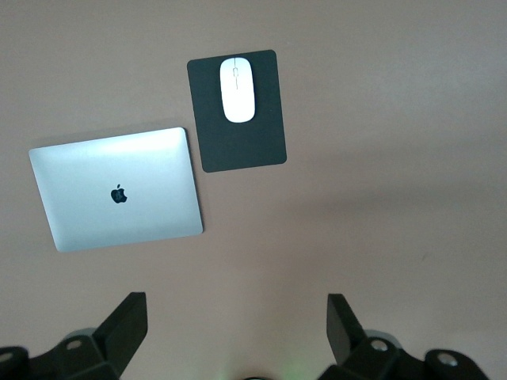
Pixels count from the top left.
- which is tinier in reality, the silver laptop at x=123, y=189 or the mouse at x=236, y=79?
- The mouse
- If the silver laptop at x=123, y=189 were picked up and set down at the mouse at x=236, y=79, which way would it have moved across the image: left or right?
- Right
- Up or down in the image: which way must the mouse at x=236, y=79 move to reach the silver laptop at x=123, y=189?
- Down
